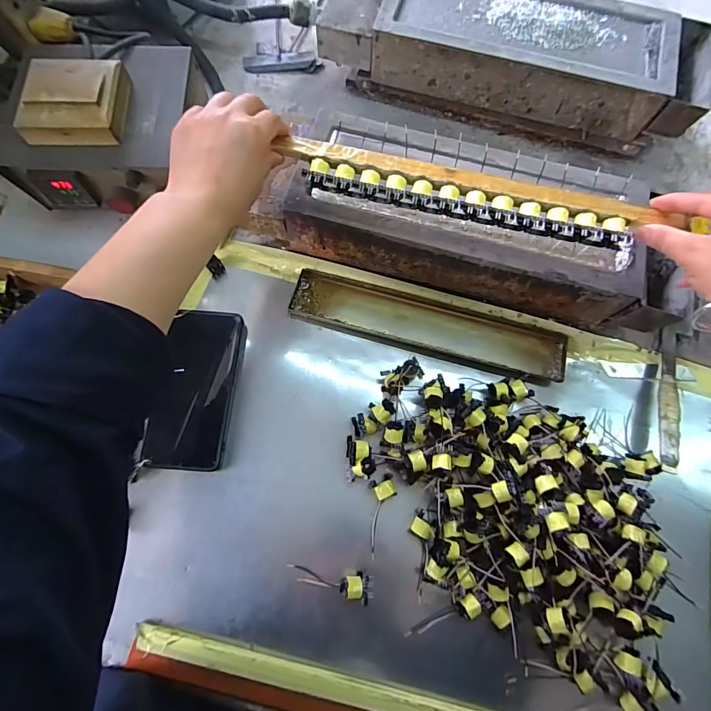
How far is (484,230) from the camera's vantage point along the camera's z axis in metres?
0.381

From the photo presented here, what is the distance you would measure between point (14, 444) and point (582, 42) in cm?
63.7

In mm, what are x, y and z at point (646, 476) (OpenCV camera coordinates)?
(276, 115, 384)

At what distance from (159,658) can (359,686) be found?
167 millimetres

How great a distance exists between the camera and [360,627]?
1.189 feet

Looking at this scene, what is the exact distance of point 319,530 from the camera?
38.6 centimetres

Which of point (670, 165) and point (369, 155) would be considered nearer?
point (369, 155)

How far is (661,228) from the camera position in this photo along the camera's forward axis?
1.050ft

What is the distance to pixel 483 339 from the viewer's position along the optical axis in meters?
0.445

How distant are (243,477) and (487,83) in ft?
1.725

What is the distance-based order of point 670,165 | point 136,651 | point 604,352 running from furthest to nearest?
point 670,165
point 604,352
point 136,651

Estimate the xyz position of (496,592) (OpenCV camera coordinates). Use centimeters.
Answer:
(12.3, 20.6, 35.4)

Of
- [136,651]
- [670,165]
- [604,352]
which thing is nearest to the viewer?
[136,651]

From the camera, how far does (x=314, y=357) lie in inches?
17.27

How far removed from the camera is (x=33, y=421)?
0.621 feet

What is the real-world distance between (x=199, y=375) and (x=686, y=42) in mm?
706

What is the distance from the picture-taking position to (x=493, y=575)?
349mm

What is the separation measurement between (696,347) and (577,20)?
1.290 feet

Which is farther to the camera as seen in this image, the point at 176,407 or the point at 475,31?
the point at 475,31

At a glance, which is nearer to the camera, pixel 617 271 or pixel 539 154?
pixel 617 271

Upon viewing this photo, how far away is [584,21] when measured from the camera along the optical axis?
45.6 cm

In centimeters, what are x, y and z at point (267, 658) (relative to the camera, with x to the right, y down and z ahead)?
(-7.4, 25.4, 34.5)

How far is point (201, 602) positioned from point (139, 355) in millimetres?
253
